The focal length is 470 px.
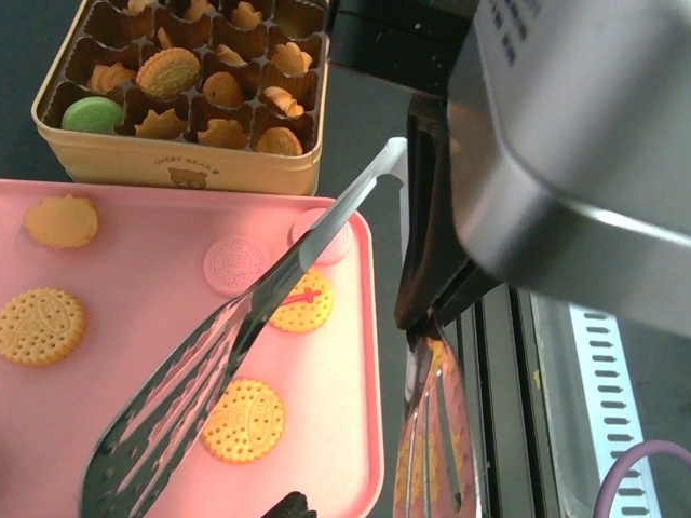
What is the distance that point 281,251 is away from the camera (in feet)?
1.112

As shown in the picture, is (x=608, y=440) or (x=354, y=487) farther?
(x=608, y=440)

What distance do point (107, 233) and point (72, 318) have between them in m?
0.066

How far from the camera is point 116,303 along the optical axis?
308 millimetres

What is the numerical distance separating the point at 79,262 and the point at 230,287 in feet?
0.324

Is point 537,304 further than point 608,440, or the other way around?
point 537,304

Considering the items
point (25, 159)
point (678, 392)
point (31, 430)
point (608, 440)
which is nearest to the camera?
point (31, 430)

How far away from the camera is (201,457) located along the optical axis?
0.892 feet

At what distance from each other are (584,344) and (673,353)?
7.4cm

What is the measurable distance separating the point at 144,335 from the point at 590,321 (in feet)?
1.024

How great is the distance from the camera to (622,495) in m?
0.285

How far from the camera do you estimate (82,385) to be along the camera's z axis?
0.283m

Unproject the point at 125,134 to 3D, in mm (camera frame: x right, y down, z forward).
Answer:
(-149, -85, 331)

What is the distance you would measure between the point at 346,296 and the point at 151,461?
0.232 metres

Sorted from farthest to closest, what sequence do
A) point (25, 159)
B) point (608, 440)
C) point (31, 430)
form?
point (25, 159)
point (608, 440)
point (31, 430)

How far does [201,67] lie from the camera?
0.350 m

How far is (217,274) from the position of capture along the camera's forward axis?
0.321m

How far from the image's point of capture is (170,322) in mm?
307

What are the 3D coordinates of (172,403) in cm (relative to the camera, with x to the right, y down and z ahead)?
(-3.8, 3.2, 10.7)

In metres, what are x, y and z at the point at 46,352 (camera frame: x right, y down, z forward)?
(-0.171, 0.054, 0.280)

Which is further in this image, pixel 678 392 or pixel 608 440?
pixel 678 392

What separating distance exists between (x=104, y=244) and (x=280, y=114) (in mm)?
150

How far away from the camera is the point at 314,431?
0.936ft
